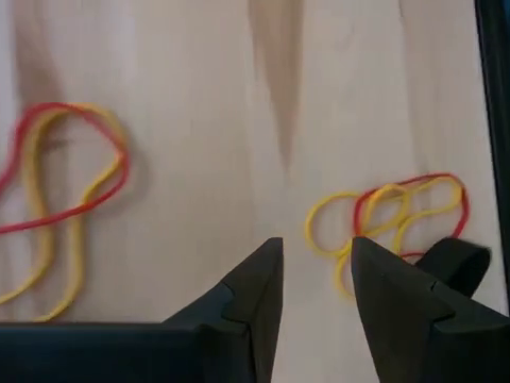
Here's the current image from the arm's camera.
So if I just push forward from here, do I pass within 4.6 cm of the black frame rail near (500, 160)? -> no
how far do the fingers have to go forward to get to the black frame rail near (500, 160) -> 9.7 cm
